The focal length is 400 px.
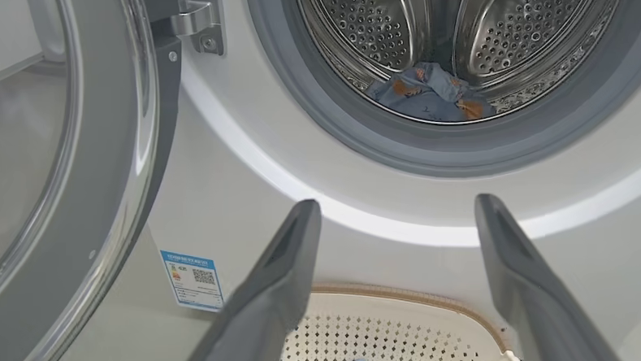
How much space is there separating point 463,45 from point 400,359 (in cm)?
49.0

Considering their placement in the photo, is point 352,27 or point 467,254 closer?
point 467,254

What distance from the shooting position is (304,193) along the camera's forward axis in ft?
1.339

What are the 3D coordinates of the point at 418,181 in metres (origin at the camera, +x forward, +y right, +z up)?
(0.392, 0.099, -0.001)

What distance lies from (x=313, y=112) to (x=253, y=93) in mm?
55

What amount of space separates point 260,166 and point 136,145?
180 millimetres

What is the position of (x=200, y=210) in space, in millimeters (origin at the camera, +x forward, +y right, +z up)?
(446, -124, -30)

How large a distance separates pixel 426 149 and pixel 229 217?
8.60 inches

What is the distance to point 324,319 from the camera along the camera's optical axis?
487 mm

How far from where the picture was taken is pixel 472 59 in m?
0.632

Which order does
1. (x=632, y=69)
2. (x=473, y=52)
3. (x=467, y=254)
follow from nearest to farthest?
(x=632, y=69)
(x=467, y=254)
(x=473, y=52)

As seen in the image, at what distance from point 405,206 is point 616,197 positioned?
20.8 cm

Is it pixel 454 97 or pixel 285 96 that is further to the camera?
pixel 454 97

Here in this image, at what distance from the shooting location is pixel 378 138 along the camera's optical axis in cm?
37.4

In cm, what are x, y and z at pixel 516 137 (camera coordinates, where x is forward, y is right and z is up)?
(34.2, 18.0, 3.9)

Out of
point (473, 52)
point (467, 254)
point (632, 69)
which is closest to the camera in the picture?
point (632, 69)

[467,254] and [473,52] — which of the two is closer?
[467,254]

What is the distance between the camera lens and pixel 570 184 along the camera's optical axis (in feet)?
1.151

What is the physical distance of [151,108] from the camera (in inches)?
8.36

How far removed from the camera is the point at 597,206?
0.357 m

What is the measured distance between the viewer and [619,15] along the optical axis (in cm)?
26.5

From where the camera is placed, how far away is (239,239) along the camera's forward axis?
1.503ft

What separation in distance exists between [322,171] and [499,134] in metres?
0.176
